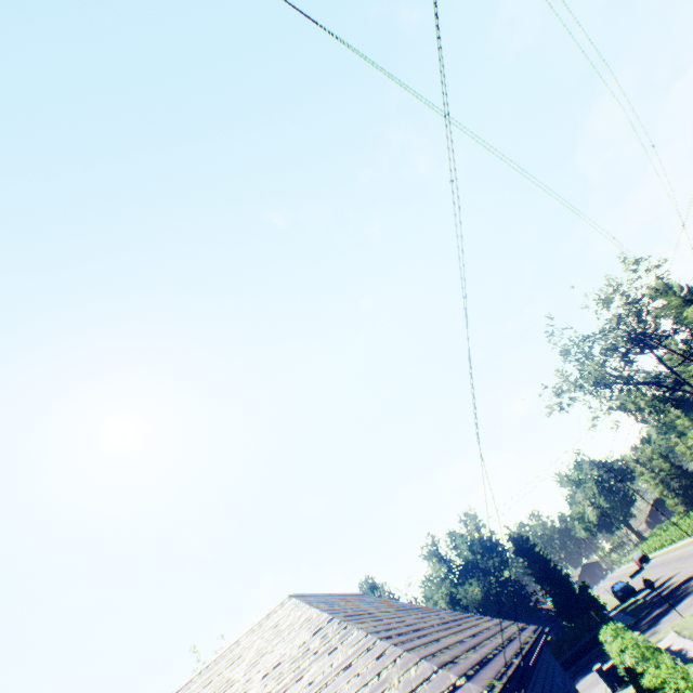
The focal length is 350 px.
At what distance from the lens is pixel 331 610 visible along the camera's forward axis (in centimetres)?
908

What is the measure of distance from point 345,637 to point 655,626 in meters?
25.9

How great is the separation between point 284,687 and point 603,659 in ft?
92.2

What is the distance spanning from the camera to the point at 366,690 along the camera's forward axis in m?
5.56

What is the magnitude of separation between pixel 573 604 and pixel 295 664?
1442 inches

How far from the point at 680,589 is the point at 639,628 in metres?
4.33

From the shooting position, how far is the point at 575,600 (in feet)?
105

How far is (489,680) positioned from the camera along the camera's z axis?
15.3ft

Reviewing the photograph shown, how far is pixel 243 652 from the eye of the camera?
32.7 feet

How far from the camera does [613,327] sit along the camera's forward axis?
127 ft

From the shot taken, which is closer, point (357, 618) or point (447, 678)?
point (447, 678)

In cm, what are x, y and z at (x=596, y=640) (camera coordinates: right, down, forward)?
(2036, 2398, 2827)

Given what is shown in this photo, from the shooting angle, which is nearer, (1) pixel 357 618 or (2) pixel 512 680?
(2) pixel 512 680

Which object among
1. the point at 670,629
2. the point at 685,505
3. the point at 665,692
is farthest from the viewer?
the point at 685,505

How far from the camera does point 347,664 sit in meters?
6.40

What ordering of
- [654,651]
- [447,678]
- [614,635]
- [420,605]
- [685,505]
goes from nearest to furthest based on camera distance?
1. [447,678]
2. [654,651]
3. [420,605]
4. [614,635]
5. [685,505]

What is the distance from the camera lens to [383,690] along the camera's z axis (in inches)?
209

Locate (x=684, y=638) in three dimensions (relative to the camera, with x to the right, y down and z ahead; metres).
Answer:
(15.12, 13.04, 15.48)

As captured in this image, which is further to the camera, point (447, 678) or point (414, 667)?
point (414, 667)

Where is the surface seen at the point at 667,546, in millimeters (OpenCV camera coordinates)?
(50874, 31657, 54906)

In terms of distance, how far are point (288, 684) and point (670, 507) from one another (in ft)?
310

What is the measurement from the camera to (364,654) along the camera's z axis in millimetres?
6285

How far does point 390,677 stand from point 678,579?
37.2 m
